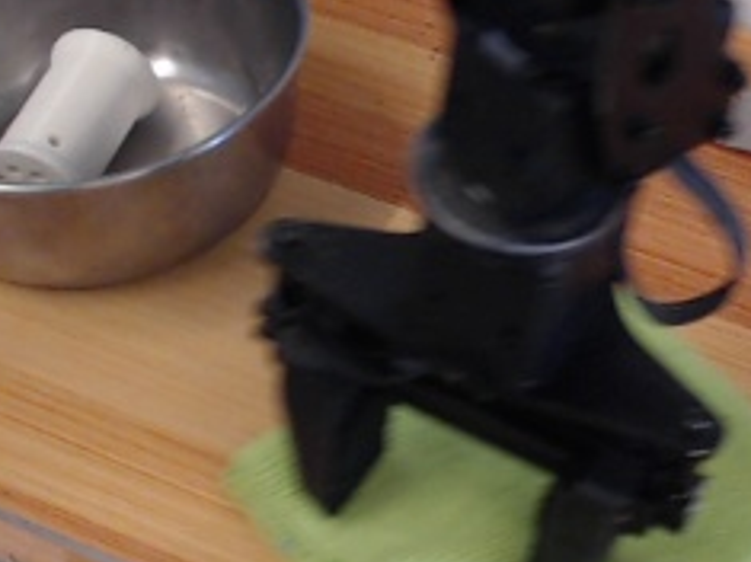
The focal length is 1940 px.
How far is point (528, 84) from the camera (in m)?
0.334
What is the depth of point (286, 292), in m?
0.410
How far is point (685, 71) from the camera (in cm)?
33.9
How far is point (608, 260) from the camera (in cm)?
39.9
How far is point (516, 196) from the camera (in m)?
0.350
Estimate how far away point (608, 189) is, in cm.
36.3
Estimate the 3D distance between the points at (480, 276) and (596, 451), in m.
0.053
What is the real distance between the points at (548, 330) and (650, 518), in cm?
4.9
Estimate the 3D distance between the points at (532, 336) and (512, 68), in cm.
6.1
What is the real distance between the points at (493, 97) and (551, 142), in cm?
1.4
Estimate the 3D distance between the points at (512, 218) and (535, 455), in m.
0.069
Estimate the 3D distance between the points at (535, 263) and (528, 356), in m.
0.025
